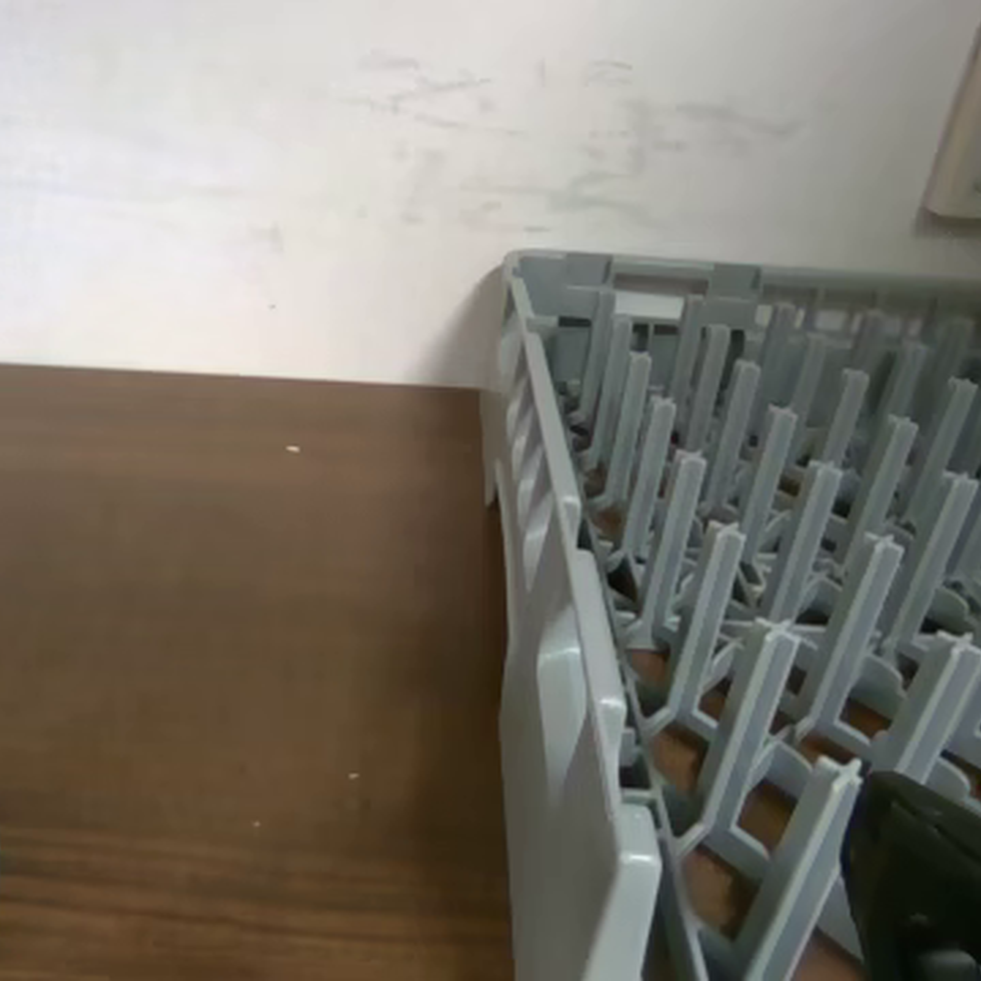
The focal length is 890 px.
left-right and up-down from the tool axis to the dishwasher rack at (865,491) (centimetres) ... right by 21.5; down by 10.3
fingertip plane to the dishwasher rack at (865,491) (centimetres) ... 30.7
